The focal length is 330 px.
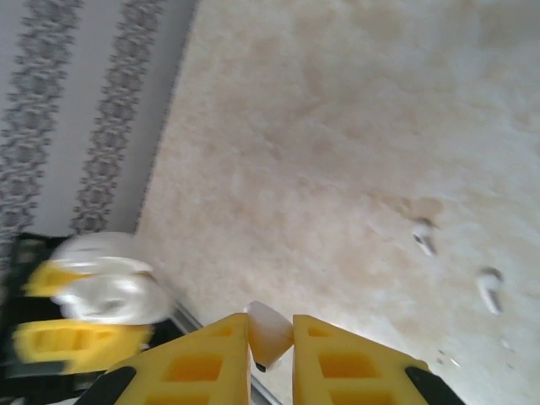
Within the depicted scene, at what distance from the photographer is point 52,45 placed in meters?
0.548

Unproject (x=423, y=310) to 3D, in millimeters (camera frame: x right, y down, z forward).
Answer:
(144, 98, 309)

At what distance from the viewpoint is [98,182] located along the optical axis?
66.8cm

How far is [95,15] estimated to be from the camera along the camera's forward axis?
0.576 m

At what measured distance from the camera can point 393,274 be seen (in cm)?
33.1

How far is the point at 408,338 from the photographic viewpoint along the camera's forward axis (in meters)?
0.315

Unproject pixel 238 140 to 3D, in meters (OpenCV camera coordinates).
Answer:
(-0.049, -0.100, 0.506)

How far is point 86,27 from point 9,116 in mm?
200

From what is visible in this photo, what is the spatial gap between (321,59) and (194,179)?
285 mm

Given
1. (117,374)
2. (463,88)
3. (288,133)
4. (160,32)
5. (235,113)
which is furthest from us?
(160,32)

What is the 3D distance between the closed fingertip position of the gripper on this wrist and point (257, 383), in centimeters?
39.6

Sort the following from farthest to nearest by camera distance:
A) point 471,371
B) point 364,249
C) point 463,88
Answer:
point 364,249
point 463,88
point 471,371

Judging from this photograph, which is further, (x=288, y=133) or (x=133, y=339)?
(x=288, y=133)

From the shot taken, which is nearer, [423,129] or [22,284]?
[22,284]

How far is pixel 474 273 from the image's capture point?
28.5cm

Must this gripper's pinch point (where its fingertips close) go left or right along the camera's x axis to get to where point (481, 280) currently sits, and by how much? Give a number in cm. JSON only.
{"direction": "right", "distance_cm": 18.0}

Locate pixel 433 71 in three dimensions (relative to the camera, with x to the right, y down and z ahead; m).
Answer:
(0.161, -0.134, 0.326)

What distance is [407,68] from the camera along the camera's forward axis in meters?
0.343

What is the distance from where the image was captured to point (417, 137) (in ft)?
1.082

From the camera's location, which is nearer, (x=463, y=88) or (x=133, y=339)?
(x=133, y=339)

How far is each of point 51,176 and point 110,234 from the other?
56.6 centimetres

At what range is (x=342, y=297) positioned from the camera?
1.202ft

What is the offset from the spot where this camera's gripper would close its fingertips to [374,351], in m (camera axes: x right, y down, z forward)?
(0.021, -0.005, -0.024)

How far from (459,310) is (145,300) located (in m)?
0.268

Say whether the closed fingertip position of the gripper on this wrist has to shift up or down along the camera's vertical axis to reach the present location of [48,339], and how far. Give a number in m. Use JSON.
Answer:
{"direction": "down", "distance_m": 0.033}

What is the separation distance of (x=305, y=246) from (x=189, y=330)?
0.267 meters

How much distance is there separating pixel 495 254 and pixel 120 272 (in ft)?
0.944
